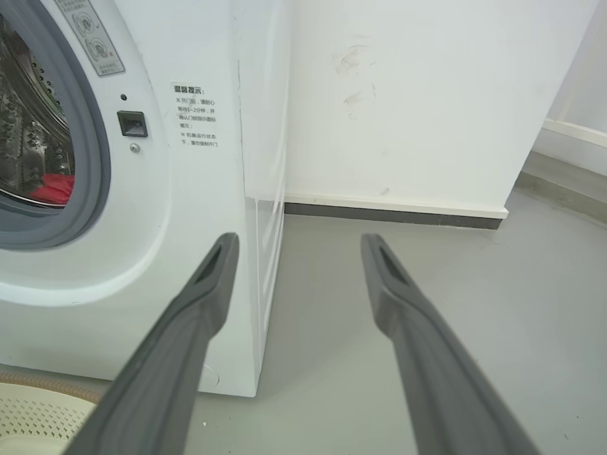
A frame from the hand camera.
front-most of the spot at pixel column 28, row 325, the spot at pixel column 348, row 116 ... spot at pixel column 28, row 325
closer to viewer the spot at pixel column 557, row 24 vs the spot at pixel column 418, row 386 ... spot at pixel column 418, row 386
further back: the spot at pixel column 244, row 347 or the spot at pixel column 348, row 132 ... spot at pixel column 348, row 132
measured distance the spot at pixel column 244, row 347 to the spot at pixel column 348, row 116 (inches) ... 25
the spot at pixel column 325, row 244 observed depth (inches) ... 36
